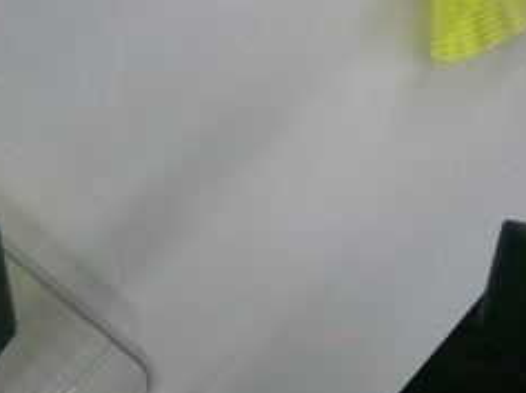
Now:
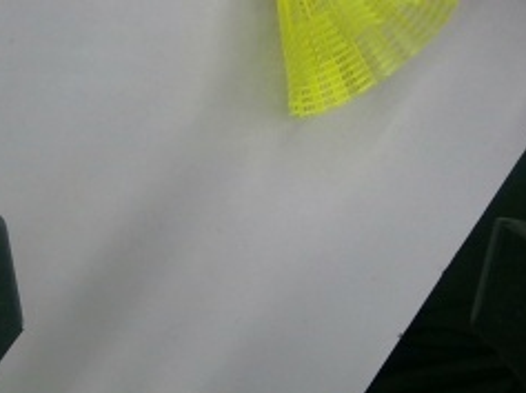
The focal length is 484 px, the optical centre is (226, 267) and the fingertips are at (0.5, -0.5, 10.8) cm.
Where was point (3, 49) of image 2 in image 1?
out of view
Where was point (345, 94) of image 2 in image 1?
[474, 46]
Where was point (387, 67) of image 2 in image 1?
[519, 24]
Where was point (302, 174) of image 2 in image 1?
[428, 115]
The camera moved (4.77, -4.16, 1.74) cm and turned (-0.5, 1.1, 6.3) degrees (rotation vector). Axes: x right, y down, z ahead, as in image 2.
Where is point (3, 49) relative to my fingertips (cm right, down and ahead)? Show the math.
Match in image 1: out of view, so can't triangulate
Depth ≈ 17.0 cm
Right of the camera = (x − centre x) × depth ÷ focal length = (3 − 226) × 17.0 ÷ 484 = -7.8 cm
Down from the camera = (y − centre y) × depth ÷ focal length = (49 − 267) × 17.0 ÷ 484 = -7.7 cm
From the fingertips = (right, down, depth) − fingertips = (-7.8, -7.7, 17.0) − (0.5, -0.5, 10.8) = (-8.3, -7.2, 6.2) cm
If I closed now, would that point be between the fingertips? no
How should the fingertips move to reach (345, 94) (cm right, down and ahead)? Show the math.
Match in image 1: (474, 46)
Lens distortion: small
Without the rotation = (474, 46) rotated by (0.5, -1.1, -6.3) degrees = (438, 18)
Shift in x = 438 − 345 = 93 px
Pixels from centre = 438 − 226 = 212 px
Depth = (focal length × move right − pixels from centre × move ahead) ÷ shift = (484 × 4.77 − 212 × 1.74) ÷ 93 = (2308.68 − 368.88) ÷ 93 = 1939.8 ÷ 93 = 20.9 cm
Right of the camera = (x − centre x) × depth ÷ focal length = (345 − 226) × 20.9 ÷ 484 = 5.1 cm
Down from the camera = (y − centre y) × depth ÷ focal length = (94 − 267) × 20.9 ÷ 484 = -7.5 cm
From the fingertips = (right, down, depth) − fingertips = (5.1, -7.5, 20.9) − (0.5, -0.5, 10.8) = (4.6, -7.0, 10.1) cm
If I closed now, would that point be between the fingertips? no
